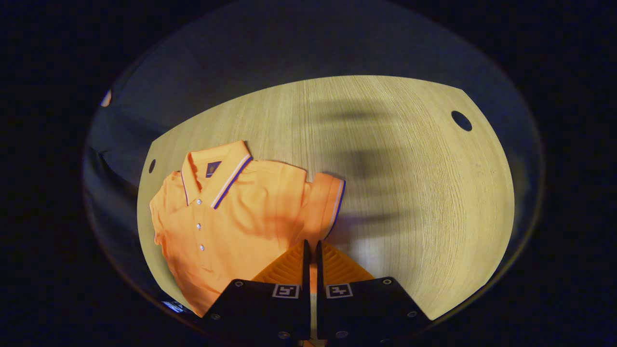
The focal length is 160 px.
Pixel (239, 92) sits 11 in from the camera.
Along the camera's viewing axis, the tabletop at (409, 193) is 6 in out.
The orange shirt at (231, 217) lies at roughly 8 in from the camera.
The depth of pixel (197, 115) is 13 in.
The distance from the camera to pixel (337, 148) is 8 in.
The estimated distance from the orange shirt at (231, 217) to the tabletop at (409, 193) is 9 in.
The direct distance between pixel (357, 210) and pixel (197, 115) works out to 19 in.
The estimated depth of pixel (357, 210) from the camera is 7 in.
